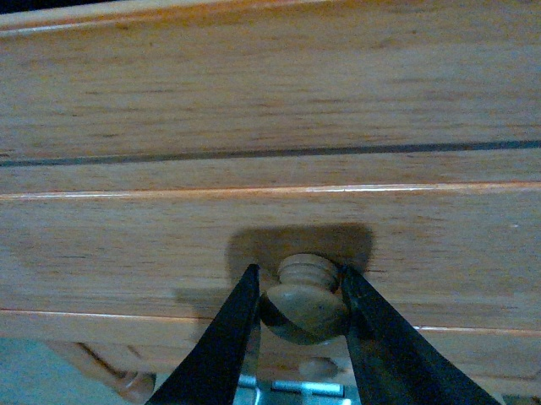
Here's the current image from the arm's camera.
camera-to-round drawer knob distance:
8 cm.
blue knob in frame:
No.
